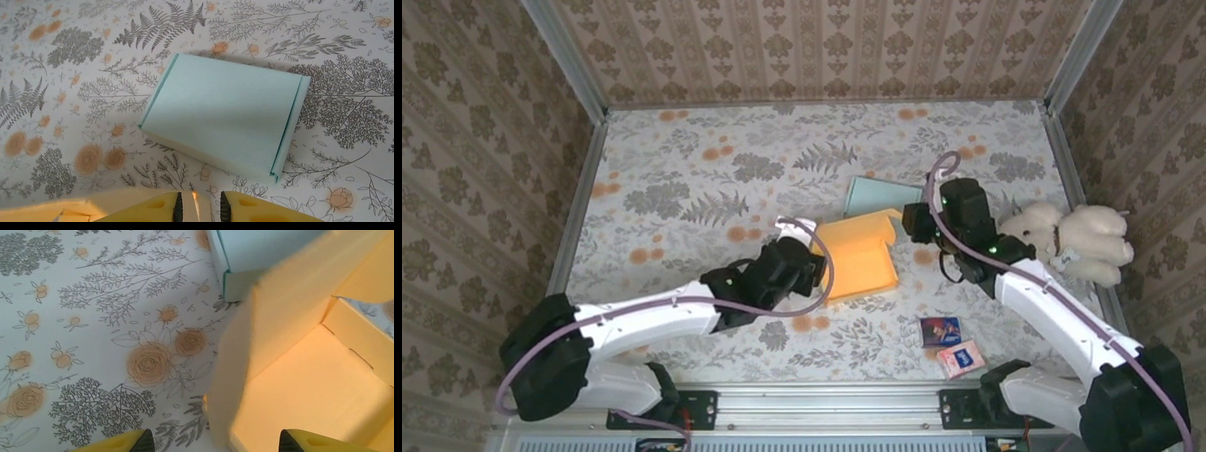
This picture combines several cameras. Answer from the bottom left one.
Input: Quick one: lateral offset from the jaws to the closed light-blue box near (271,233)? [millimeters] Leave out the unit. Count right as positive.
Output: 56
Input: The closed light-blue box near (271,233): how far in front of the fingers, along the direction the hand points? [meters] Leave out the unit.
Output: 0.215
